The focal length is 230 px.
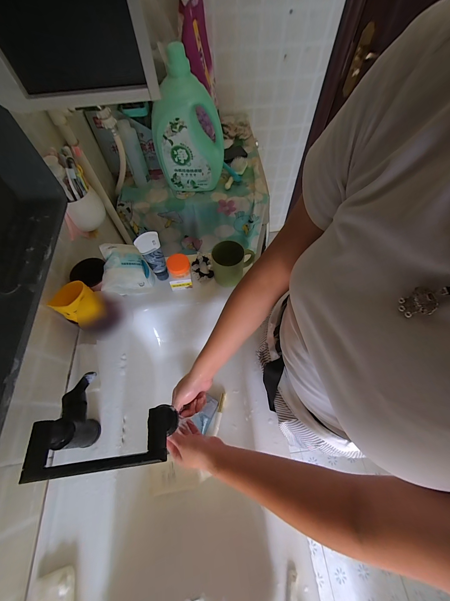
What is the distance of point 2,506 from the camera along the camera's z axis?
1.164 ft

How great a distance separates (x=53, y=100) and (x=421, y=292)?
0.488m

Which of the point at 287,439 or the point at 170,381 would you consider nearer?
the point at 287,439

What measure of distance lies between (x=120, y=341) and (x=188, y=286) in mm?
233

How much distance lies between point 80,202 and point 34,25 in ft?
0.951

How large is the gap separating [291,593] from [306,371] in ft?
1.266

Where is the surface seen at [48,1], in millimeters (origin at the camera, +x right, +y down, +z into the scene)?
(-221, -374, 286)

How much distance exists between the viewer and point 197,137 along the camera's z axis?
0.707 m

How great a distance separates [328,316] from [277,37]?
123.4cm

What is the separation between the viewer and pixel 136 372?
62.8 centimetres

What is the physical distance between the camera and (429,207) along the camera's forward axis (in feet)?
0.477

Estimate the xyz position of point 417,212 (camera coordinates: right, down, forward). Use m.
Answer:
(0.125, -0.057, 0.150)

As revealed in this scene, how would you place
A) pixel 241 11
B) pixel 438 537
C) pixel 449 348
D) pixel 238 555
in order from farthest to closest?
pixel 241 11, pixel 238 555, pixel 438 537, pixel 449 348

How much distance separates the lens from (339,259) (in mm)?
203

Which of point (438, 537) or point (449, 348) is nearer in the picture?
point (449, 348)

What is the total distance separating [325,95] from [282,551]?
5.287ft

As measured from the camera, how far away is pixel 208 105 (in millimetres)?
695

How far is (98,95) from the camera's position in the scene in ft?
1.040

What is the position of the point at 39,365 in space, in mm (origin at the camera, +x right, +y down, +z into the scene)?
(-369, 128, 457)

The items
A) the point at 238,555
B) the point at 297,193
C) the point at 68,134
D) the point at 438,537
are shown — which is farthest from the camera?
the point at 297,193

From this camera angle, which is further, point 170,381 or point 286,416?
point 170,381

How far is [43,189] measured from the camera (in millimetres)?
424

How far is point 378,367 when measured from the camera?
174mm
